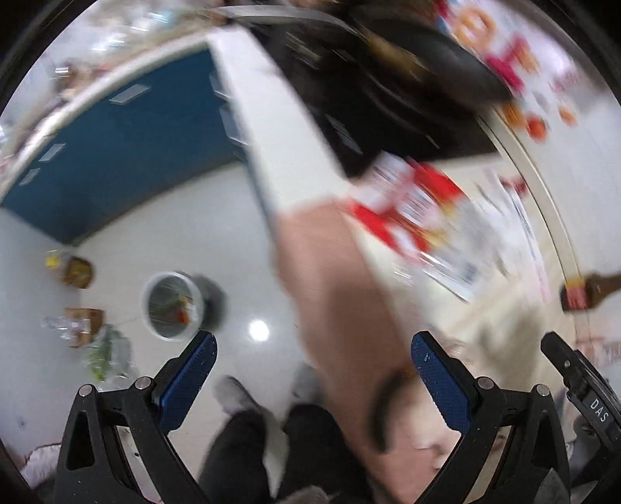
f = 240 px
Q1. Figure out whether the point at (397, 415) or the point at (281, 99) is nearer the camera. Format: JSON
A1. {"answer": "point at (397, 415)"}

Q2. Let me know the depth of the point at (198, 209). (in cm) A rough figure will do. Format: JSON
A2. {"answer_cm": 109}

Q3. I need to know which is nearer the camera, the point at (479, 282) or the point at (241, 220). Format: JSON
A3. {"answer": "point at (479, 282)"}

